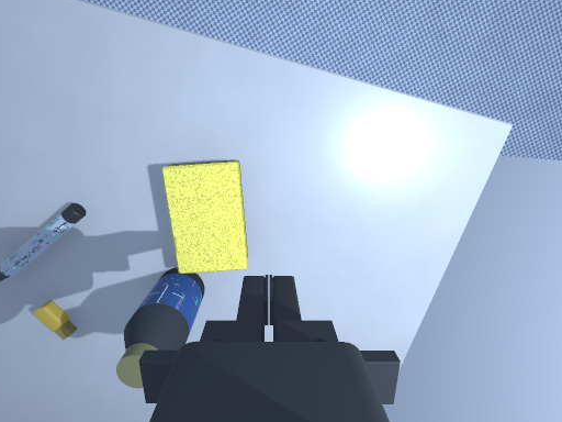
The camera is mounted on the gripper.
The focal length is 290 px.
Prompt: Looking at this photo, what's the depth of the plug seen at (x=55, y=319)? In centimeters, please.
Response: 30.5

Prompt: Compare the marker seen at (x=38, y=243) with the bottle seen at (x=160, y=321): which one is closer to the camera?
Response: bottle

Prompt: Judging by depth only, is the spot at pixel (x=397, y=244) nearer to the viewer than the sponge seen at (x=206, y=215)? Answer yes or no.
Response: no

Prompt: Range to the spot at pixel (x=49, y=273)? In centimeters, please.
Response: 30.8

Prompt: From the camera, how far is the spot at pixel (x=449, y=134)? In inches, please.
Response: 11.7

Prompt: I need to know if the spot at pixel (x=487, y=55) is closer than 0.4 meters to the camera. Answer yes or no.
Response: no

